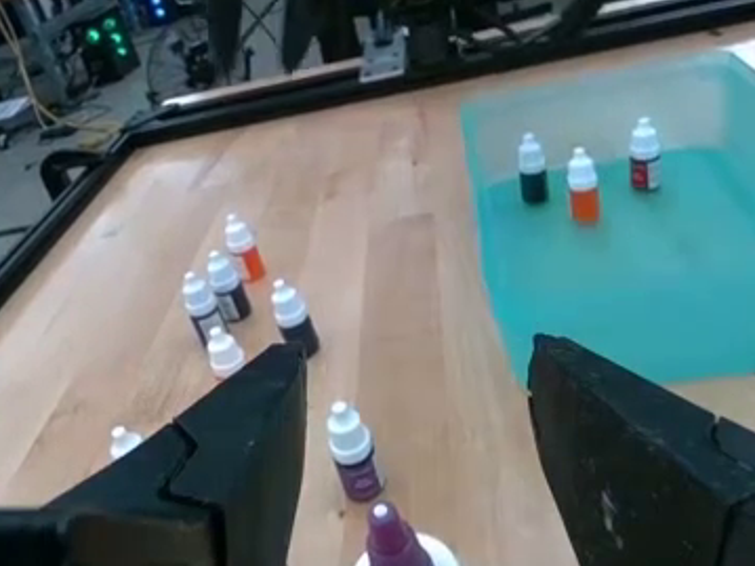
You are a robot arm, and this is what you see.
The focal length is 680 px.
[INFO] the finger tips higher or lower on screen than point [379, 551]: higher
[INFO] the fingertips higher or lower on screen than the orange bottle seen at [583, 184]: lower
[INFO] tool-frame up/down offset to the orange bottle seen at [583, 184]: 2.3 inches down
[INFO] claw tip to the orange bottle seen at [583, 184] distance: 13.7 inches
